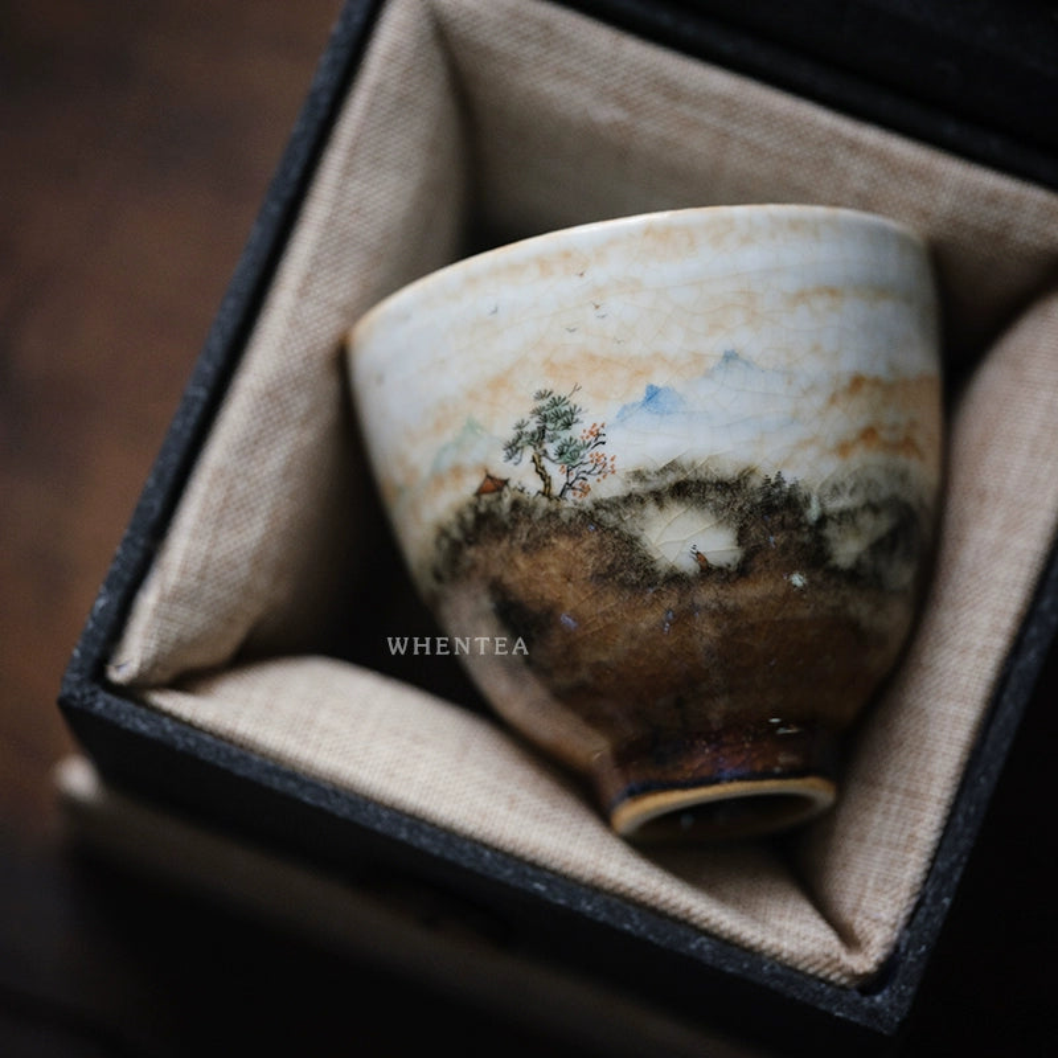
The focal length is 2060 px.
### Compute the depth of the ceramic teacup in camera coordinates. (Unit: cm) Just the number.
22.0

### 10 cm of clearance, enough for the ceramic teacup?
Yep

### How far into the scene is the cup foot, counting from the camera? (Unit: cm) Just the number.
22.8

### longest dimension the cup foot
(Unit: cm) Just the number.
2.6

